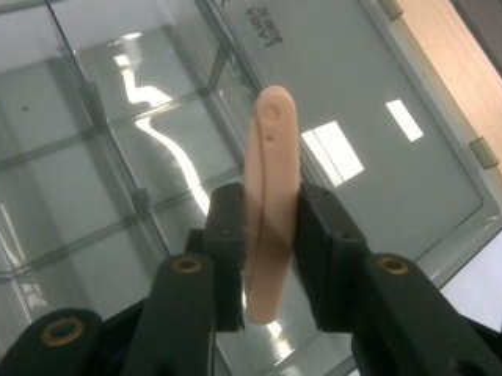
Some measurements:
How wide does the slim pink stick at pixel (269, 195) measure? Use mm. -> ~13 mm.
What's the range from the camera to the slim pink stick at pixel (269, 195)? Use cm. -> ~8.6 cm.
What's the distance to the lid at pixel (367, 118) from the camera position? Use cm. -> ~20.9 cm.
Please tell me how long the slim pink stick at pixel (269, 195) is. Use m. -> ~0.066 m.
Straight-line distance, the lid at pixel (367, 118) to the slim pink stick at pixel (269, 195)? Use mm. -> ~149 mm.
